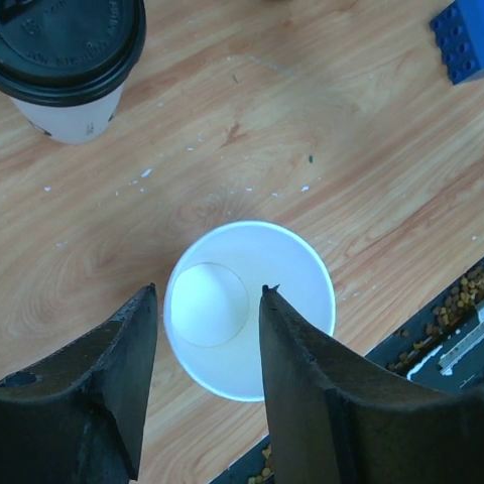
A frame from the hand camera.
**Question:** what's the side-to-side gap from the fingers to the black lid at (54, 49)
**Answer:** Left by 72 millimeters.

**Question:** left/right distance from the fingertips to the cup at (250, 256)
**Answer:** Right by 25 millimeters.

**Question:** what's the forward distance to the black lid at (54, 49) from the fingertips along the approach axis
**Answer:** 116 millimeters.

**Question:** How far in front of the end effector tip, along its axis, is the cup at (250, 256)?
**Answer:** 87 millimeters.

